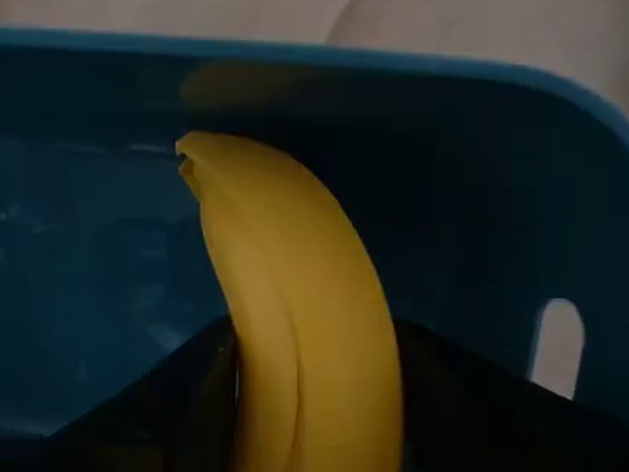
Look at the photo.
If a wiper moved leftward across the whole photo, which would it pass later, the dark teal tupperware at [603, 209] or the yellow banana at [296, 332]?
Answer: the yellow banana
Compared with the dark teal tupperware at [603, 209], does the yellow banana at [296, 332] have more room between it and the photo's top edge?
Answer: yes
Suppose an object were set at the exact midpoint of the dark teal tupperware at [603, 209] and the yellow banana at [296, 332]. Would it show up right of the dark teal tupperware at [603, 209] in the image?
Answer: no
